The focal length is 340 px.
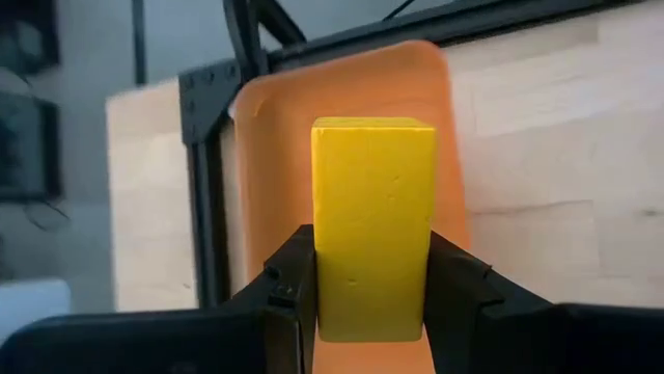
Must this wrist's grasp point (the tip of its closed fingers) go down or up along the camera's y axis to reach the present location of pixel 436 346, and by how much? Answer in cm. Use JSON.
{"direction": "down", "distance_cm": 2.0}

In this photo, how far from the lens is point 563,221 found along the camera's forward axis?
207mm

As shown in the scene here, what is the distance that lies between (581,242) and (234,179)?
25.0 centimetres

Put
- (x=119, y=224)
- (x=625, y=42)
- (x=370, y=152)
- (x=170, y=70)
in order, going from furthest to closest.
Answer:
(x=170, y=70), (x=119, y=224), (x=625, y=42), (x=370, y=152)

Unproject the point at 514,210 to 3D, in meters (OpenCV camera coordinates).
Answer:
(0.116, 0.013, 0.216)

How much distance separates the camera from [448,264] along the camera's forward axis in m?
0.080

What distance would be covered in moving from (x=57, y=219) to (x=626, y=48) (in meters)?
2.067

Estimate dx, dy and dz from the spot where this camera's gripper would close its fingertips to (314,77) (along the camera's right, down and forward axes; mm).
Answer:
(-22, -87, 93)

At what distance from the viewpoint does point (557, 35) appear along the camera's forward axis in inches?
8.36

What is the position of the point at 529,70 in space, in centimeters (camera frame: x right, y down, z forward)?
(12.7, -7.8, 21.6)

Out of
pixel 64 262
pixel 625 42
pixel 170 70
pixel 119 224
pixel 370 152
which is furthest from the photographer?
pixel 64 262

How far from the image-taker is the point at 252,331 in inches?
1.52

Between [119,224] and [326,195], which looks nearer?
[326,195]

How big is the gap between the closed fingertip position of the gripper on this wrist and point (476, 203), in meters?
0.142

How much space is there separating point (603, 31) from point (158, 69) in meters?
1.604

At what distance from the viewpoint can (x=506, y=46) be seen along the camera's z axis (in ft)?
0.727

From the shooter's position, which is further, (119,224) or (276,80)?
(119,224)

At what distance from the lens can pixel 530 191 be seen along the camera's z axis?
21.3 cm

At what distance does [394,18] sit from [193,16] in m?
1.460

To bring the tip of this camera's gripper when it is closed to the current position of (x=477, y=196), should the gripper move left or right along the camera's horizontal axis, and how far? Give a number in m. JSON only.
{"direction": "right", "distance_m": 0.085}

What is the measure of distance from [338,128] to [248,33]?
19.8 cm

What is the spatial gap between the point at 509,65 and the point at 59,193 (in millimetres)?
1999

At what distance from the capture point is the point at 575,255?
8.03 inches

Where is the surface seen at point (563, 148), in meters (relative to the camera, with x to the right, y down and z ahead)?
(0.143, -0.027, 0.209)

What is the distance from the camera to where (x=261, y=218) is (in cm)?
23.0

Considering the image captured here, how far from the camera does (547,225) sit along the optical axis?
209mm

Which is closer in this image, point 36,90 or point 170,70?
point 170,70
